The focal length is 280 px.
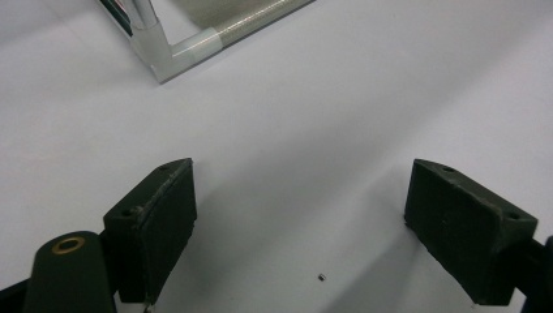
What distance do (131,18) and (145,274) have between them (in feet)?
0.336

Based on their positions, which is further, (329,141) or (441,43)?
(441,43)

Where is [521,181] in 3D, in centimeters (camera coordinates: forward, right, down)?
(11.7, 10.2, 1.0)

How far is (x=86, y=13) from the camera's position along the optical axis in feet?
0.552

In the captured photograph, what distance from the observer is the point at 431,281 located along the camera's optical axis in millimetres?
100

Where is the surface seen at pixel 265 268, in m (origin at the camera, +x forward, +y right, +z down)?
(0.103, -0.004, 0.041)

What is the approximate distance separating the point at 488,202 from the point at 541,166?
0.083 metres

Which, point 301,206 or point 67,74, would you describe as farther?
point 67,74

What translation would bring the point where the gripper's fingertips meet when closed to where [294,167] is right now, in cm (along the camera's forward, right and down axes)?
(0.8, -0.2, -0.3)

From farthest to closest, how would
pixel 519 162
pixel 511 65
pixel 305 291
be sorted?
pixel 511 65 > pixel 519 162 > pixel 305 291

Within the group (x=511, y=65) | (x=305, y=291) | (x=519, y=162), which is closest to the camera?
(x=305, y=291)

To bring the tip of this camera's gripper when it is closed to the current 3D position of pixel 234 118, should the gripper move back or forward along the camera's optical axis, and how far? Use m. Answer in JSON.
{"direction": "forward", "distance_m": 0.020}

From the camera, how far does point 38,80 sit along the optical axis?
5.71 inches

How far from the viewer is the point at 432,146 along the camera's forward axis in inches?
4.94

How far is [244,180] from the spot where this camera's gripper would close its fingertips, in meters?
0.024

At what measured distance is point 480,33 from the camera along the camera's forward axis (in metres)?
0.158

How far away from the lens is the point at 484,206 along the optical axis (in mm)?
66

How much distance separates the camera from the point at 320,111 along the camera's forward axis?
0.441ft

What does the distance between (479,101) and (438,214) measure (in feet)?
0.291

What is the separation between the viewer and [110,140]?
5.05 inches

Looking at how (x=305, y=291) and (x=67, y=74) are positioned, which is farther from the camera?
(x=67, y=74)

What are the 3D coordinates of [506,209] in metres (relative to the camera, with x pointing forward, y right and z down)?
(0.065, 0.053, 0.012)

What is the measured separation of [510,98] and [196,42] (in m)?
0.157

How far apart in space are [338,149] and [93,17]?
16.3 cm

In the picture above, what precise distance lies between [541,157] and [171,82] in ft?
0.571

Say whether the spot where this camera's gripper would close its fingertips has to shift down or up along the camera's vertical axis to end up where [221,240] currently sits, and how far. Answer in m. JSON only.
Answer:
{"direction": "down", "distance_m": 0.024}

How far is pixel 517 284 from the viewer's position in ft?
0.210
